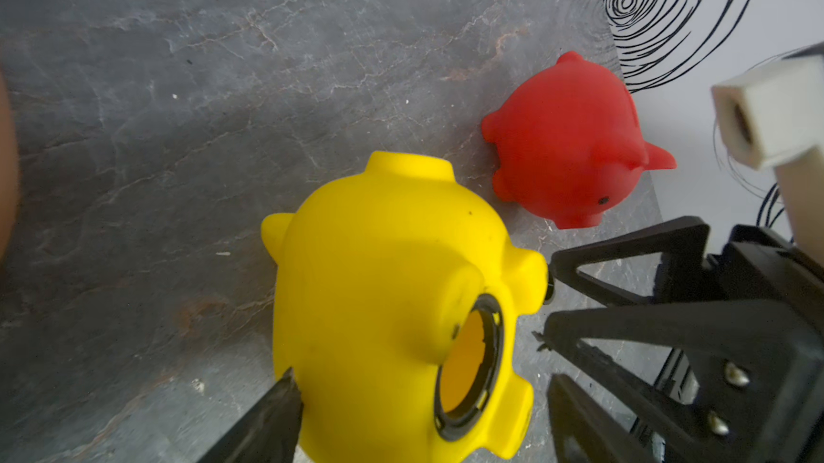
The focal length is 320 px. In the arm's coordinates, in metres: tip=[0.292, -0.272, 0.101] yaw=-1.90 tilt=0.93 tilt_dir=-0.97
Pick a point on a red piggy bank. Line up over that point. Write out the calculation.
Red piggy bank: at (567, 143)
Spot straight below the gripper: (423, 386)
Gap right in the picture ≈ 0.137 m
Gap up in the picture ≈ 0.115 m
Picture right, in the arm's axes = (cos(yaw), sin(yaw)) = (cos(-1.90), sin(-1.90)) = (-0.323, -0.946)
Picture up, in the arm's axes = (-sin(yaw), cos(yaw)) = (0.946, -0.323)
Move = gap right * picture right + gap up * picture up = 0.137 * (-0.323, -0.946) + 0.115 * (0.946, -0.323) = (0.065, -0.167) m
New position = tip + move = (0.292, -0.272) + (0.065, -0.167) = (0.357, -0.439) m
Length of the move = sqrt(0.065^2 + (-0.167)^2) = 0.179 m
Lined up before moving (within 0.02 m)? 0.179 >= 0.02, so no
